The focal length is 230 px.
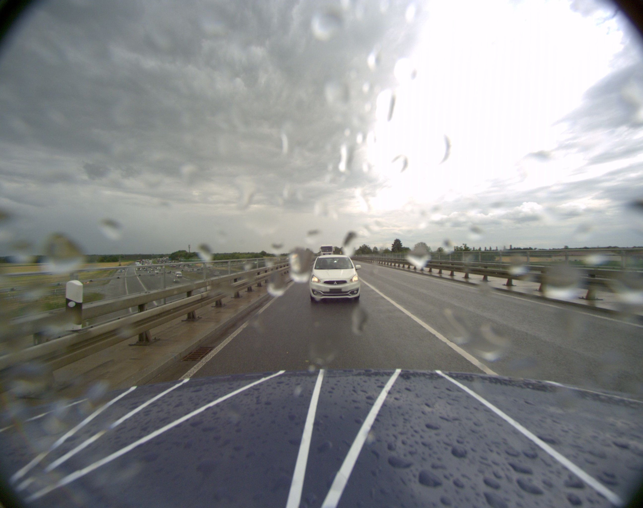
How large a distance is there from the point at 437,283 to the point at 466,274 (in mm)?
1381

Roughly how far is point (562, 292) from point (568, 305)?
7.03 feet

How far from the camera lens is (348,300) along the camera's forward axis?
7.84 meters

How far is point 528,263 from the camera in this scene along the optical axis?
11.4 metres

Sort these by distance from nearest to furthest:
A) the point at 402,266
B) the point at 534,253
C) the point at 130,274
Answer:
the point at 130,274, the point at 534,253, the point at 402,266

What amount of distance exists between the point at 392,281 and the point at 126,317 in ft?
37.4

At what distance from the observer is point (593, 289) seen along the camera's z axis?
18.9 feet

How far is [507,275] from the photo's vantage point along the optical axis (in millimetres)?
8418

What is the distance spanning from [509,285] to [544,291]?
1.35 meters

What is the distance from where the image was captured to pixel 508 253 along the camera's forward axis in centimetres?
1278

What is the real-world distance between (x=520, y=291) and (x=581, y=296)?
1.47m

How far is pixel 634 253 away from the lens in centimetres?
751

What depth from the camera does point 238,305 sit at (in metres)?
7.15

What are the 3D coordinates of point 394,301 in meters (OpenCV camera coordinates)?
(2.38, 1.49, 7.45)

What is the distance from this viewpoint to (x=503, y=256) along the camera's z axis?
13059mm

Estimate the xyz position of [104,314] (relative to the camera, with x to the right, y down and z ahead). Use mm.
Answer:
(-2973, 789, 3079)

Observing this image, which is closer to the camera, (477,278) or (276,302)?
(276,302)

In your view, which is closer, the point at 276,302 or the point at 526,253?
the point at 276,302

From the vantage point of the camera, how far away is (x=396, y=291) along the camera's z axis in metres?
9.23

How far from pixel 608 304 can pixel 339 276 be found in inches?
285

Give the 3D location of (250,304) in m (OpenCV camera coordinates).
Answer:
(-2.37, 1.57, 7.36)

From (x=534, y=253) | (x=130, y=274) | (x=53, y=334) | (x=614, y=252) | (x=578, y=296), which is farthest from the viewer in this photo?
(x=534, y=253)

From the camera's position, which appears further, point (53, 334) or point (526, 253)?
point (526, 253)
